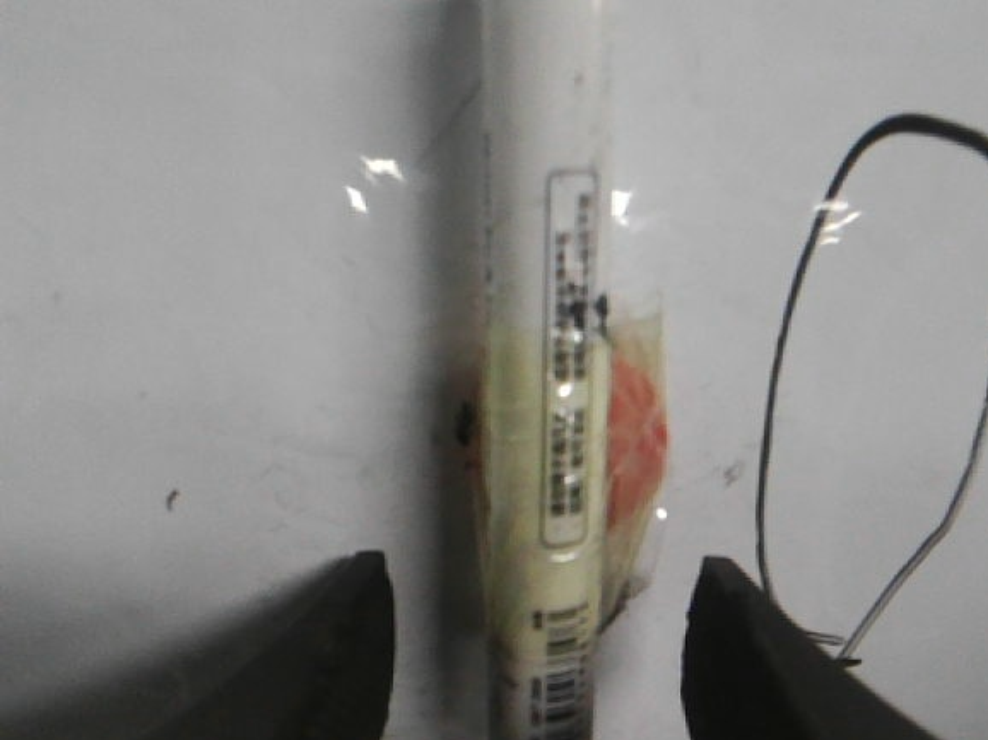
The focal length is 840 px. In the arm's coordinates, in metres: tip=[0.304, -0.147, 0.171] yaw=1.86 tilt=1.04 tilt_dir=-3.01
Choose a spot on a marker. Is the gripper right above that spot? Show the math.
Marker: pixel (547, 462)
Where the gripper would land: (544, 614)
Gap right in the image ≈ -0.007 m
Gap up in the image ≈ 0.006 m
Image right, in the arm's axes = (cos(yaw), sin(yaw)) = (cos(1.86), sin(1.86)) = (-0.285, 0.958)
Image up, in the arm's axes = (-sin(yaw), cos(yaw)) = (-0.958, -0.285)
Move = gap right × image right + gap up × image up = -0.007 × (-0.285, 0.958) + 0.006 × (-0.958, -0.285) = (-0.004, -0.008) m
Target = tip + move = (0.304, -0.147) + (-0.004, -0.008) = (0.300, -0.155) m
Length of the move = √((-0.004)² + (-0.008)²) = 0.009 m
Lined up (within 0.02 m)? 0.009 < 0.02, so yes
